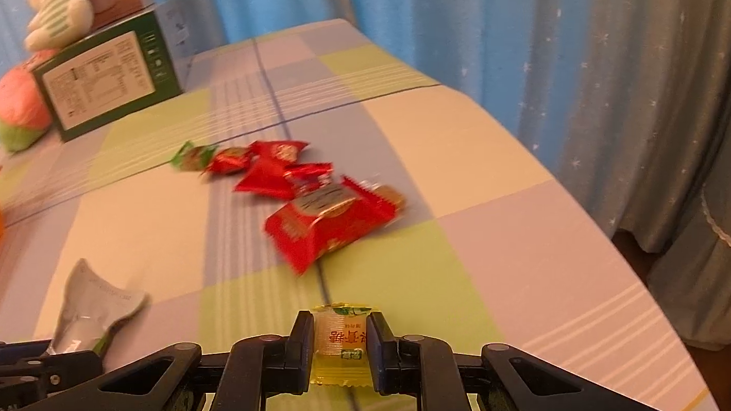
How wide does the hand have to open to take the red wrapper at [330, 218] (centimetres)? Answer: 3.6 centimeters.
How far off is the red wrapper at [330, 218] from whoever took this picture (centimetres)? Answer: 21.2 centimeters.
